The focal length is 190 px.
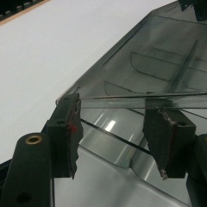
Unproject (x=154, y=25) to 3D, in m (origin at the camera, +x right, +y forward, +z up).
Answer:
(0.064, 0.236, 0.098)

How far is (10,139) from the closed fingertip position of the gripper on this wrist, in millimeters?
120

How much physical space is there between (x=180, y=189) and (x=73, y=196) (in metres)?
0.080

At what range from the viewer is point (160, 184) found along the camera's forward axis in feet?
0.467

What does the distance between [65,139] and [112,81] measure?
142mm

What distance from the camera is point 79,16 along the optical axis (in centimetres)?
37.0

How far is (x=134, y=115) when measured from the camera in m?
0.188

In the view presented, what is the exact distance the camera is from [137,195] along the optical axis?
139 millimetres

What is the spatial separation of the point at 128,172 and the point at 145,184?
15mm

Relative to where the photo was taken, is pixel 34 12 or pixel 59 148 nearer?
pixel 59 148

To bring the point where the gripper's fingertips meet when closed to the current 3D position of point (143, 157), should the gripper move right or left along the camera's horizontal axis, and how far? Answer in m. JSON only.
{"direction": "right", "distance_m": 0.028}

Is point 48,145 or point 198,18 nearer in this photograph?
point 48,145

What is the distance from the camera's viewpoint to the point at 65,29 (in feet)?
1.093

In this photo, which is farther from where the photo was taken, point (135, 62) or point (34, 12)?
point (34, 12)

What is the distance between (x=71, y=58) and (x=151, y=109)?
19.4 cm

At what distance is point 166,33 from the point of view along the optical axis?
238mm

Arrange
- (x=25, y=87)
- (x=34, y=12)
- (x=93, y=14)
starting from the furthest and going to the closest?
(x=34, y=12) → (x=93, y=14) → (x=25, y=87)

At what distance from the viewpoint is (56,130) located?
74mm

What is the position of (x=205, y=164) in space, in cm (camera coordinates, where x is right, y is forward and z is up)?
(3.4, 6.3, -2.0)

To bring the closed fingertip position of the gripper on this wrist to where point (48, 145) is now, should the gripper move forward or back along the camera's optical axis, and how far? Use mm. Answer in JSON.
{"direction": "back", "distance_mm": 43}

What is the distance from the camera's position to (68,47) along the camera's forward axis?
0.949 feet

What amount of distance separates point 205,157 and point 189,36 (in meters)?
0.206

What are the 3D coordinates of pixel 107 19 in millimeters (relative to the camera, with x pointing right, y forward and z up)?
(7, 348, 156)

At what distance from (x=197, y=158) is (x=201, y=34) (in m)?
0.204

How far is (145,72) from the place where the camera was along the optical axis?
228 mm

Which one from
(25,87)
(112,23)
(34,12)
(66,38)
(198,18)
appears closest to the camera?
(198,18)

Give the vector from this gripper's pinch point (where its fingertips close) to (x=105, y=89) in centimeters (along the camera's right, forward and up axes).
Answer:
(-0.3, 7.9, 2.2)
